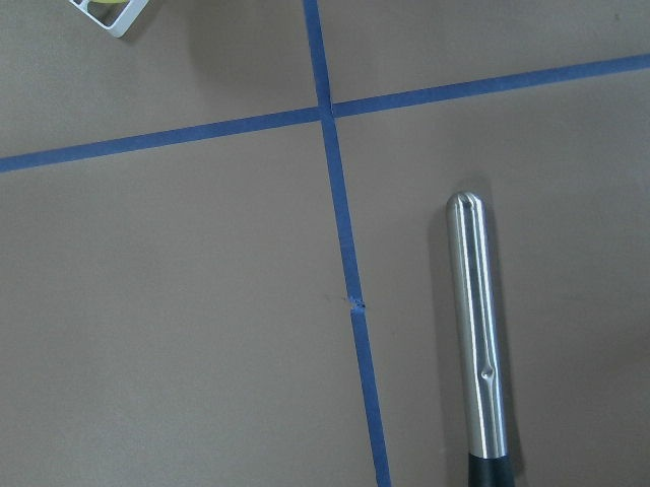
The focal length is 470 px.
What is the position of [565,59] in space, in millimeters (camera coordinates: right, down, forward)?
(164, -128, 322)

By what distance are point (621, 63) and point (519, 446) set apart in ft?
0.898

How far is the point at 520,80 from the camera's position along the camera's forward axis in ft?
1.060

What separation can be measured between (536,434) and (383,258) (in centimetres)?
16.3

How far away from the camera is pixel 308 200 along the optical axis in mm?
329

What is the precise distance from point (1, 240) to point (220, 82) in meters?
0.194

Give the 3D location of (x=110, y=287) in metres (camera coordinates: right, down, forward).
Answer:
(-0.153, 0.029, 0.335)

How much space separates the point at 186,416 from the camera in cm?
33.6

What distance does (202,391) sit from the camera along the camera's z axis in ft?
1.100

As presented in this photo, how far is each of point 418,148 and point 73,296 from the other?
0.265 m

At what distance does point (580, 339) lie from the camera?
0.326 meters

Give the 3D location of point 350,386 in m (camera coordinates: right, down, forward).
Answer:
(0.018, 0.098, 0.332)

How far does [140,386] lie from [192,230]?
11.7 cm

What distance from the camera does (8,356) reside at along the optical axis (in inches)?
13.35

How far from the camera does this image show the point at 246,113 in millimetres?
329

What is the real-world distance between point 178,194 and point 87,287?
0.093 m

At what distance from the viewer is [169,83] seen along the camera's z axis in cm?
33.0

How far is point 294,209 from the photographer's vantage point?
33.0cm
